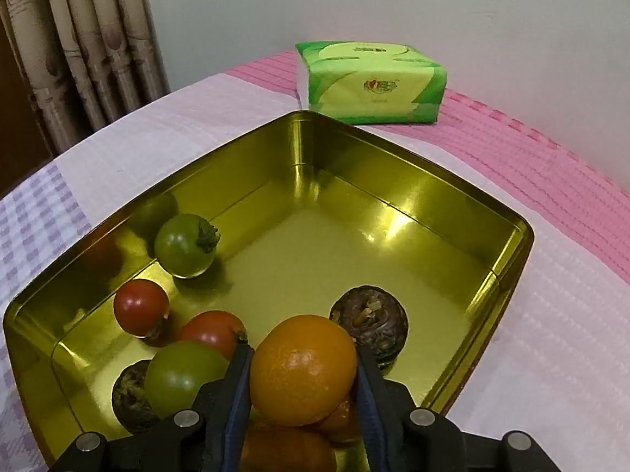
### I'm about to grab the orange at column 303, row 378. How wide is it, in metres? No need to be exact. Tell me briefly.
It's about 0.03 m across.

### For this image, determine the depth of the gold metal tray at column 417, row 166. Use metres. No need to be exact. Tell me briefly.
That's 0.19 m.

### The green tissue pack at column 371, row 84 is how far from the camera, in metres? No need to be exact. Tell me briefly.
0.26 m.

